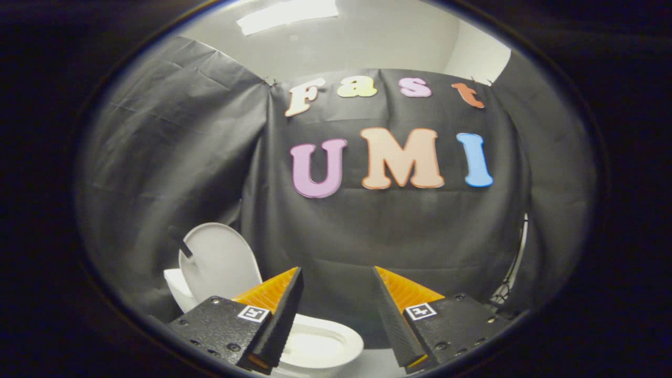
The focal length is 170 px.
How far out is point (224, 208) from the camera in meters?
0.657

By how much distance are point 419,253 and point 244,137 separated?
3.569 feet

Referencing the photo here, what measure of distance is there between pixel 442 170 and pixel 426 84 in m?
0.756

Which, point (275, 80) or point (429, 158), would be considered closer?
point (429, 158)

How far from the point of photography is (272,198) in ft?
2.592

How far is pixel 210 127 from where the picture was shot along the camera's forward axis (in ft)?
2.022

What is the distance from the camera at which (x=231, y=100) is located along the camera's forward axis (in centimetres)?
75.8

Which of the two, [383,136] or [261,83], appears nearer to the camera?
[383,136]

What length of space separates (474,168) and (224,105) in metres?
1.433

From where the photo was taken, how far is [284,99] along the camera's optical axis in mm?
1004

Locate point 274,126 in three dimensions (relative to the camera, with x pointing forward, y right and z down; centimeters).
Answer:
(94.4, -42.1, -48.2)

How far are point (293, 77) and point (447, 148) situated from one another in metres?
1.383

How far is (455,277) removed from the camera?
494 mm

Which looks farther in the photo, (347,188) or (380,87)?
(380,87)

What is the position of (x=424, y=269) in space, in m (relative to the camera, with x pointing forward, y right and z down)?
(0.543, 0.331, 0.349)

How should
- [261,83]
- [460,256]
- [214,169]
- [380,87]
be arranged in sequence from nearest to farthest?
[460,256], [214,169], [380,87], [261,83]

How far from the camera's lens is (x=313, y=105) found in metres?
0.916

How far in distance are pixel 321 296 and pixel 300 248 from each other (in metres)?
0.274

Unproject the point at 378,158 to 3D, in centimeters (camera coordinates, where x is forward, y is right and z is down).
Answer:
(72.2, 16.5, -17.4)

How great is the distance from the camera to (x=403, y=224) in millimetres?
620

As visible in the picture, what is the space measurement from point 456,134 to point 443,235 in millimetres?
585

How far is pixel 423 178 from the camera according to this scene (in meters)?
0.652

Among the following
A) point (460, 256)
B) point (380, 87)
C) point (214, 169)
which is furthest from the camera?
point (380, 87)
